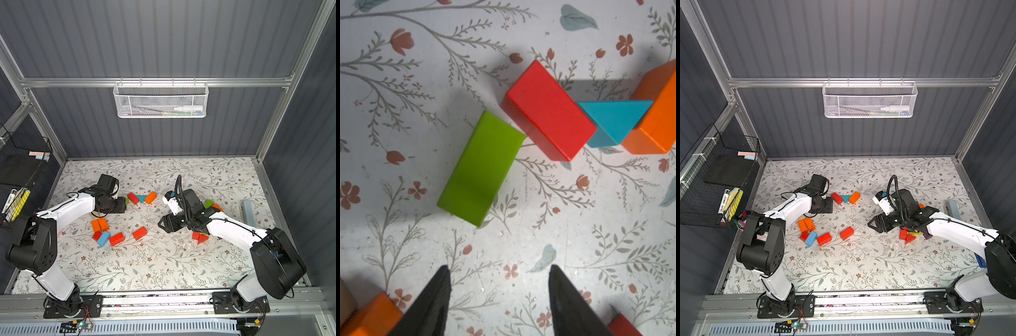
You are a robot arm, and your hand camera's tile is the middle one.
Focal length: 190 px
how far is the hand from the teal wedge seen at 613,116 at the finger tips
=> Estimated at 0.114 m.
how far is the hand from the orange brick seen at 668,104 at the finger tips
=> Estimated at 0.152 m.
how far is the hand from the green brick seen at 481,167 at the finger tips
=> Estimated at 0.054 m.
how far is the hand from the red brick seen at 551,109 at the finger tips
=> Estimated at 0.093 m.
